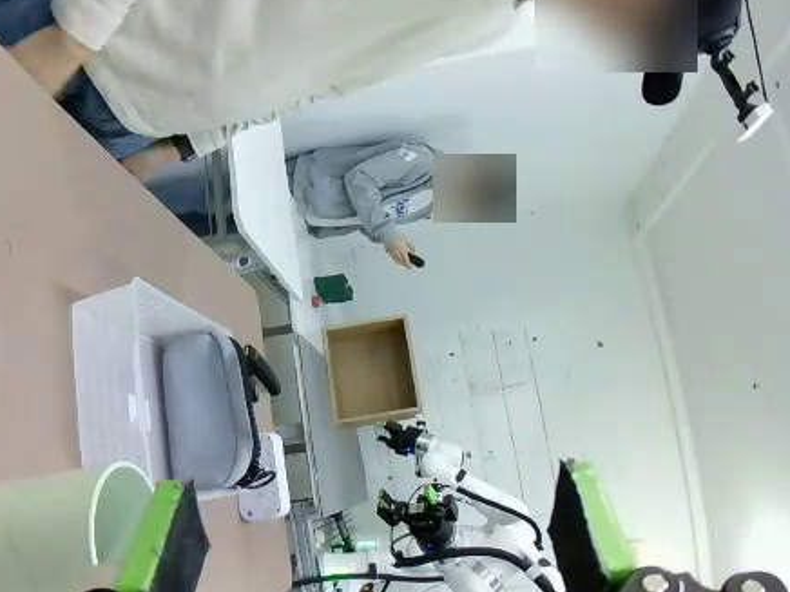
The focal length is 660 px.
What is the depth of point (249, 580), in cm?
90.8
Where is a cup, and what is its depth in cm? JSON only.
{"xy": [24, 540], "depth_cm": 29.0}
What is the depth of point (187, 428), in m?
0.717
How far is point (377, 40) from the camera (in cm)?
75.7
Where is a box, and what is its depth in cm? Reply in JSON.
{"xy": [370, 353], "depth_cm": 238.2}
